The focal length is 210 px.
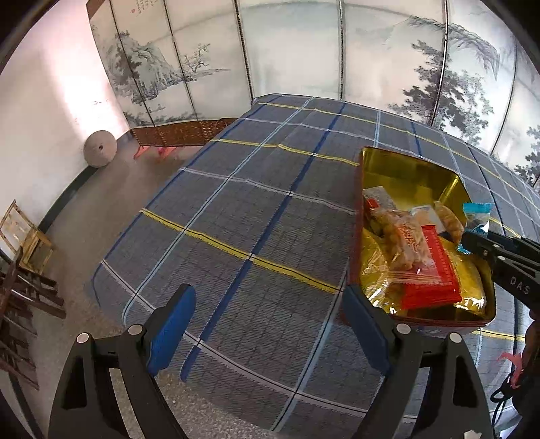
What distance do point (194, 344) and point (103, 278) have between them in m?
0.178

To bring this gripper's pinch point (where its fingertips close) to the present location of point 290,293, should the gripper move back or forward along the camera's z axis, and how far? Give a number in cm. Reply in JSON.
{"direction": "forward", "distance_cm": 6.6}

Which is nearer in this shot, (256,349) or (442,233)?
(256,349)

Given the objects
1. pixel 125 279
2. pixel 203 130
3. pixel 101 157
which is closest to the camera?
pixel 125 279

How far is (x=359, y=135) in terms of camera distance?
0.368 metres

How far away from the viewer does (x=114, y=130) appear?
192.4cm

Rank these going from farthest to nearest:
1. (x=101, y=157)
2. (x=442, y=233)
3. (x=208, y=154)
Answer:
(x=101, y=157)
(x=208, y=154)
(x=442, y=233)

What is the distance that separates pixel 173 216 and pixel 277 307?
19.4cm

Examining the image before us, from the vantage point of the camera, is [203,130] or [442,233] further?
[203,130]

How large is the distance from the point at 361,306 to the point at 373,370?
118 mm

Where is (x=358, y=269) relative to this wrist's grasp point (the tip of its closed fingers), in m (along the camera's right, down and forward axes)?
(0.073, -0.002, 0.027)

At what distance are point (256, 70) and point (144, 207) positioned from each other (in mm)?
988

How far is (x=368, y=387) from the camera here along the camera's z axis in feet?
0.425

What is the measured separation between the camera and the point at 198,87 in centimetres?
104.5

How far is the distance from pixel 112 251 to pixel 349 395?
0.349 m

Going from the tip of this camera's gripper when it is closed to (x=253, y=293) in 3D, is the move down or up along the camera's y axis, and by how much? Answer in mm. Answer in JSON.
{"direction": "down", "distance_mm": 29}

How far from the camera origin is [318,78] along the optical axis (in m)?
0.819

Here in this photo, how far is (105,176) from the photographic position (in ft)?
5.585

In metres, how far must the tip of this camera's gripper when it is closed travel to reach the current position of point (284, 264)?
0.087

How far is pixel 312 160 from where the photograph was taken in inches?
12.74

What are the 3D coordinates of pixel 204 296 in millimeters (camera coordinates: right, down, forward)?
(-68, 70, 202)

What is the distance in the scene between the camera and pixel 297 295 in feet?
0.639

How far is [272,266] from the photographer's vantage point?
0.216 metres

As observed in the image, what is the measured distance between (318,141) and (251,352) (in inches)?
13.96

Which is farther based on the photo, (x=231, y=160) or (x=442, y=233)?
(x=231, y=160)

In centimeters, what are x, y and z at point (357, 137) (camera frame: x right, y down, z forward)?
(17.9, -18.7, 36.6)

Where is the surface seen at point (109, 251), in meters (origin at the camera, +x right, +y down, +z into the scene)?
(-0.246, 0.034, 0.249)
